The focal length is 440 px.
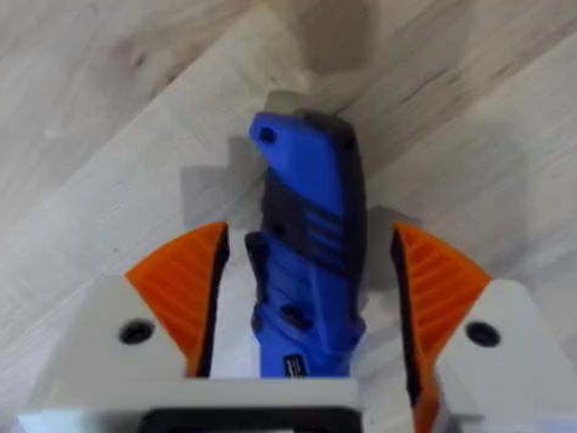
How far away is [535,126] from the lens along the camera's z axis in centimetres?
19.6

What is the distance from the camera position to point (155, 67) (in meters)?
0.195

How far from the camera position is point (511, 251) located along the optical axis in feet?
0.732

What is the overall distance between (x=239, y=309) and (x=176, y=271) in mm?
112

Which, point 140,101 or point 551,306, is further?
point 551,306

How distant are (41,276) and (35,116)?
0.091 meters

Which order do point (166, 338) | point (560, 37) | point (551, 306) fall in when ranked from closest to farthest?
point (166, 338) < point (560, 37) < point (551, 306)

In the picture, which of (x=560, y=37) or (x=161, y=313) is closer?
(x=161, y=313)

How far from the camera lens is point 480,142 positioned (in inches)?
7.89

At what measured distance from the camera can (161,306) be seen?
0.127 meters

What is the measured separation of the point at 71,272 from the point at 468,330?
211mm

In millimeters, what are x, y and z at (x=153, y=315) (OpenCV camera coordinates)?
(-38, 28, 124)

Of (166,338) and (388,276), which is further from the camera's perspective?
(388,276)

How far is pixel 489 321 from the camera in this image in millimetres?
115

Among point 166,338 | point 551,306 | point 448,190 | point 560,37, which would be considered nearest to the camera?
point 166,338

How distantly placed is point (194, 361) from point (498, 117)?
166 millimetres

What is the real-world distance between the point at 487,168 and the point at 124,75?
0.565 ft

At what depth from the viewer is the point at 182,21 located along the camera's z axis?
18.6cm

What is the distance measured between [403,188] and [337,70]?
0.212 ft

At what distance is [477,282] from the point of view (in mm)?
131

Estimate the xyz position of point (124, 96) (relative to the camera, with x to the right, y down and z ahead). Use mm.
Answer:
(-75, -55, 201)

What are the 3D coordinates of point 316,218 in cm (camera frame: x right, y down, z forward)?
(1.0, 0.1, 15.8)

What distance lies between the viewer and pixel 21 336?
26.7cm
